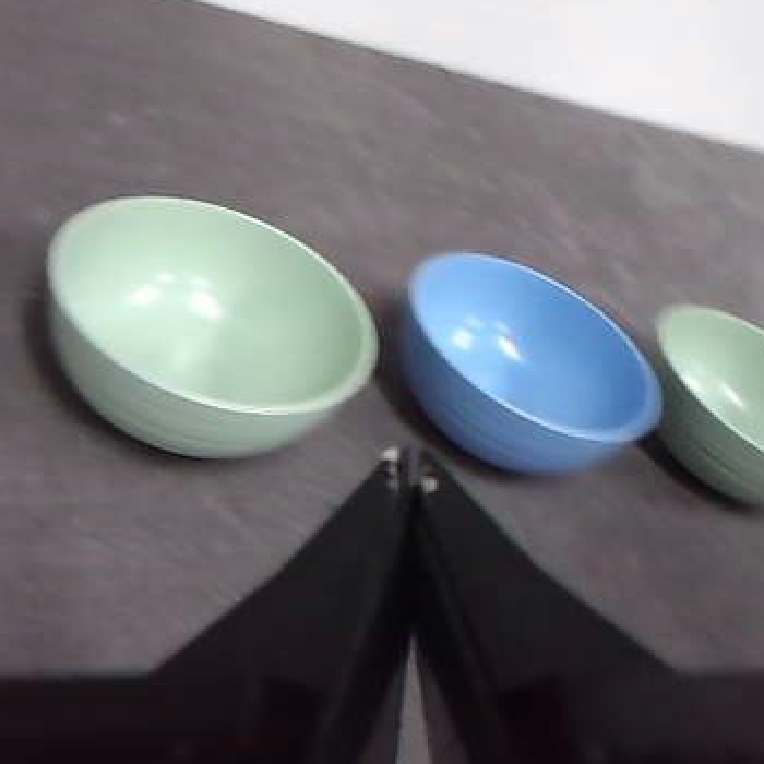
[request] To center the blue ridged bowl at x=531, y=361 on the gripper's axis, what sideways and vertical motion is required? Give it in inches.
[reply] The gripper should go 2.6 inches to the right and 6.2 inches down.
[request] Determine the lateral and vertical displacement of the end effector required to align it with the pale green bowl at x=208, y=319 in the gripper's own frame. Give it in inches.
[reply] Aligning the claw with the pale green bowl at x=208, y=319 in the gripper's frame takes 3.7 inches to the left and 4.1 inches down.
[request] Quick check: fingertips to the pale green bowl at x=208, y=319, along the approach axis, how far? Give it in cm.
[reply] 30.9 centimetres from the fingertips.
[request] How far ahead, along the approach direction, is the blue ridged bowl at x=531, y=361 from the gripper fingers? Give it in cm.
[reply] Something like 37.8 centimetres.
